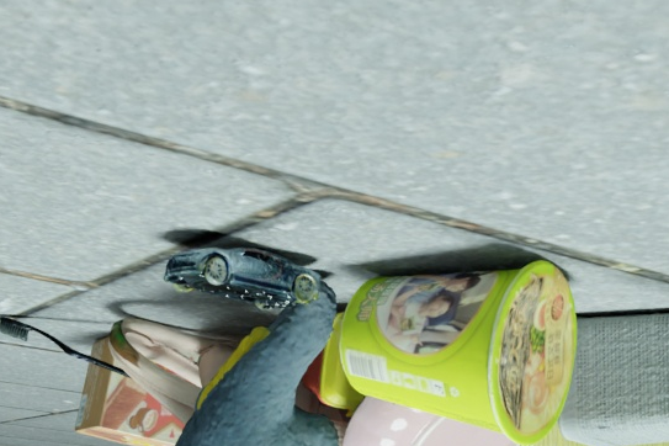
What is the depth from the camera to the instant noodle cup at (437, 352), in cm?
71.7
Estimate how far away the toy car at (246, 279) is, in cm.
70.7
